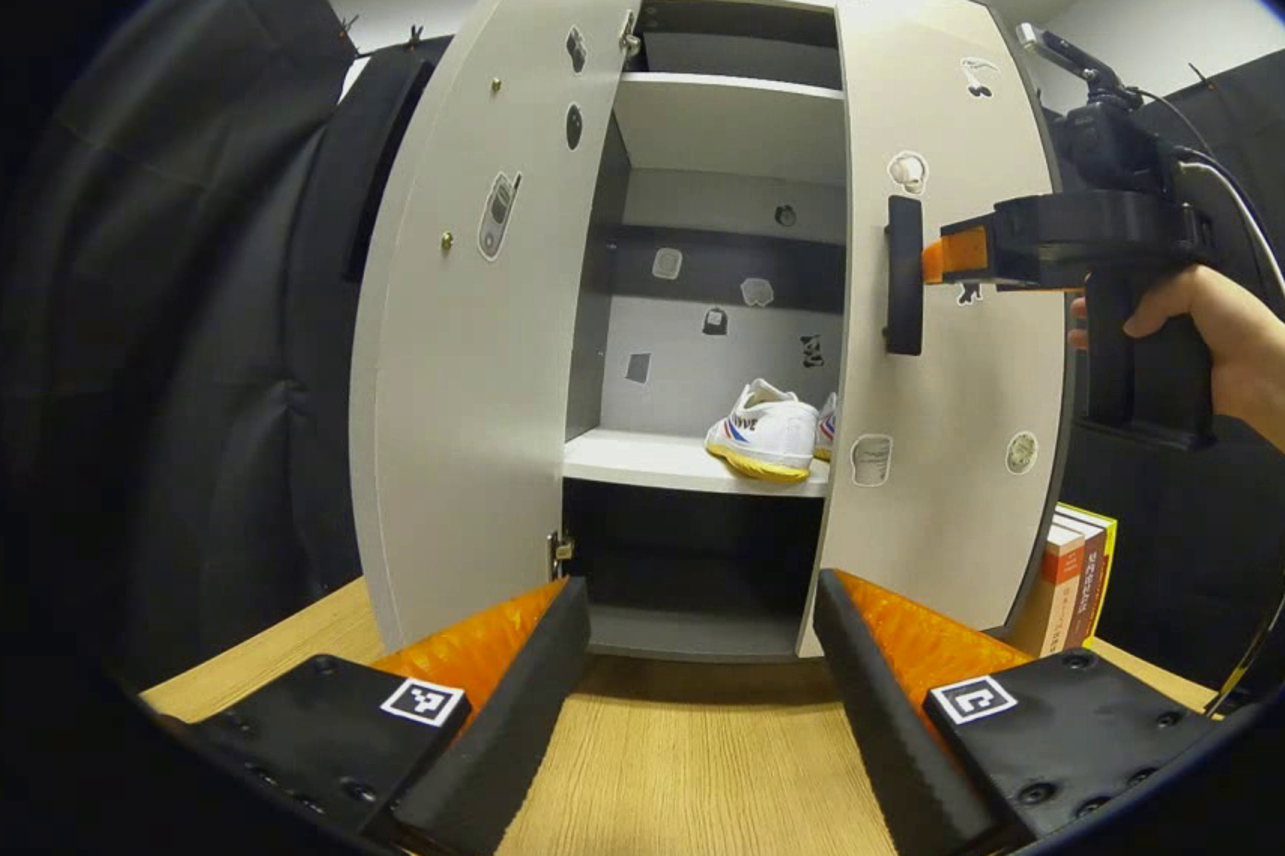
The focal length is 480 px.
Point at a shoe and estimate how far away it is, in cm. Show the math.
Pixel: (758, 440)
Edges: (728, 416), (812, 456)
Size in pixels = sqrt((812 - 728)^2 + (456 - 416)^2) = 93 px
Actual size ≈ 8.4 cm
Depth = focal length * actual size / size in pixels = 480 * 8.4 / 93 = 43.4 cm
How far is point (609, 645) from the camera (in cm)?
38.9
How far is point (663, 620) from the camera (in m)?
0.448
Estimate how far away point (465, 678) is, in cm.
7.8
